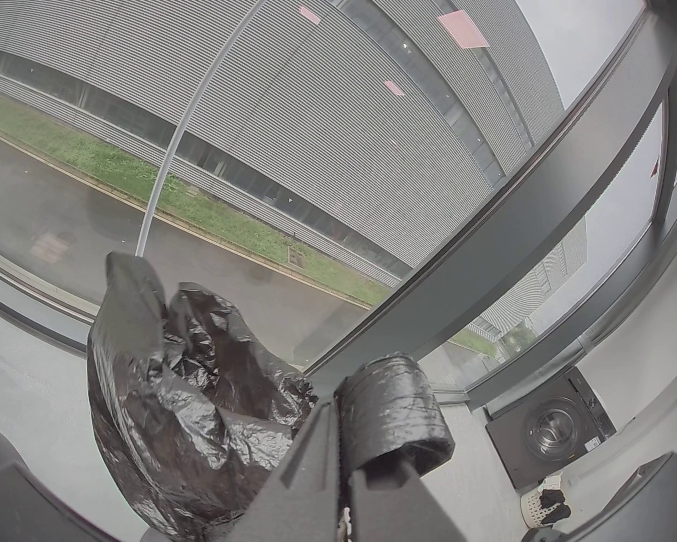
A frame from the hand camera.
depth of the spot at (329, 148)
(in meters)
0.406 meters or so.

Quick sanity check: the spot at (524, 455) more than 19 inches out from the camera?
yep

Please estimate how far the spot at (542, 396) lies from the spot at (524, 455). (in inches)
My estimate is 17.3 inches.

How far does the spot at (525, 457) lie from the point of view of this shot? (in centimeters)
It's about 110.1 centimeters away.

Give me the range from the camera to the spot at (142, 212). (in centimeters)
That's 36.9 centimeters.

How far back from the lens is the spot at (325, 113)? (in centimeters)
Roughly 38.2 centimeters.

